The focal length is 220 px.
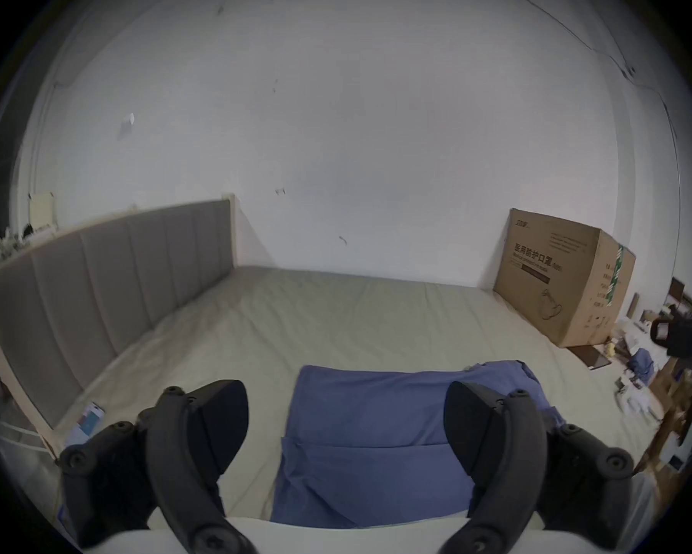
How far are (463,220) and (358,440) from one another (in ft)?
3.58

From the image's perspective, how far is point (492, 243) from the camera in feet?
3.45

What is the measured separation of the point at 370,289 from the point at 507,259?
0.82 metres

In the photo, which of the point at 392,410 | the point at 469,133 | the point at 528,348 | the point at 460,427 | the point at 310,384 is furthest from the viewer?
the point at 469,133

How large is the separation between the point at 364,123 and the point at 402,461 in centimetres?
119.6

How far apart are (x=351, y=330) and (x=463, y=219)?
2.776 ft

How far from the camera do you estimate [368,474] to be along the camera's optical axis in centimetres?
24.8

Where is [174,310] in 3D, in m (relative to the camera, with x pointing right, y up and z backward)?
(-0.611, -0.113, -0.619)

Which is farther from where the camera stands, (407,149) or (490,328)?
(407,149)

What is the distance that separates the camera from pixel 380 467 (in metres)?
0.26

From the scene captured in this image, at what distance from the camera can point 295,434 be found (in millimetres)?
310

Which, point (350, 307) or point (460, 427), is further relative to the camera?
point (350, 307)

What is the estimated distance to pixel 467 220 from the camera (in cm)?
101.8

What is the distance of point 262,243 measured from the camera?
43.34 inches

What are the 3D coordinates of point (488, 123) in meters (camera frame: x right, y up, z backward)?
(0.749, 0.824, -0.808)

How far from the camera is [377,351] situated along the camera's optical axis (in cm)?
55.6

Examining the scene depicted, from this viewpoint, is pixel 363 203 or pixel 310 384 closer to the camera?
pixel 310 384

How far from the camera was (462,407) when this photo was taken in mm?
75

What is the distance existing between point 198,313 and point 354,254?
76.2 centimetres

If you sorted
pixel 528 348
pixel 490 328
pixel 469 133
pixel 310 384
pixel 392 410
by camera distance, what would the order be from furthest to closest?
pixel 469 133, pixel 490 328, pixel 528 348, pixel 310 384, pixel 392 410

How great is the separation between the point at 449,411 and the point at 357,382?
397 millimetres

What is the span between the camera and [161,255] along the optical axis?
1.780 ft

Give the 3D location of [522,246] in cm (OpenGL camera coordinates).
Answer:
(91.1, 16.5, -88.9)
